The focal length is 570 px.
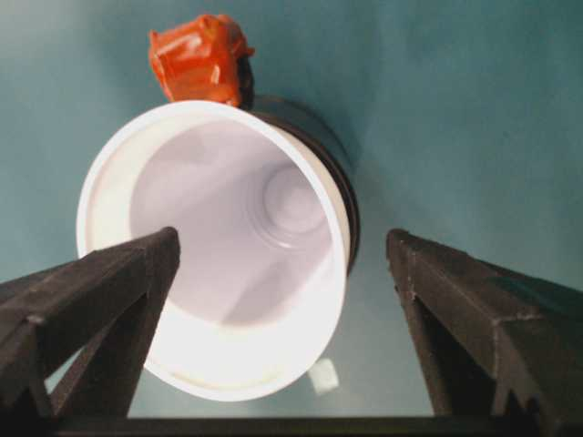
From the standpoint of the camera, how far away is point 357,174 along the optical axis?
9.11 inches

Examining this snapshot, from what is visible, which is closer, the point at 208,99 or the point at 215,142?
the point at 208,99

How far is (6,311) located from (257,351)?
11.4 centimetres

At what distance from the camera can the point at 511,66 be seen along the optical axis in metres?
0.214

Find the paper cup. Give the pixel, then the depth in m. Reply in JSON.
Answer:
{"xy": [229, 247], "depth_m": 0.212}

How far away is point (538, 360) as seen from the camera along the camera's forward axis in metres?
0.060

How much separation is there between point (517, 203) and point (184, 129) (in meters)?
0.141

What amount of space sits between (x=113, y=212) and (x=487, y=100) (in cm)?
14.5

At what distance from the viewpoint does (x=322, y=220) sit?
0.228 m

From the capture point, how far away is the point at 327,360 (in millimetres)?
261

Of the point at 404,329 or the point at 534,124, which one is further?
the point at 404,329

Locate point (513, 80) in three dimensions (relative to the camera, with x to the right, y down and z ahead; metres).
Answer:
(0.080, -0.063, 0.216)

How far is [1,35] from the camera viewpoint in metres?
0.219

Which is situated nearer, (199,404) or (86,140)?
(86,140)

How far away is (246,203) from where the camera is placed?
0.220 m

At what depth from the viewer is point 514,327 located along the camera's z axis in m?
0.067

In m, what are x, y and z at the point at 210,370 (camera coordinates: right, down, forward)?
(-0.027, 0.037, 0.168)

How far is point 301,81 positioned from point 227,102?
0.226 ft
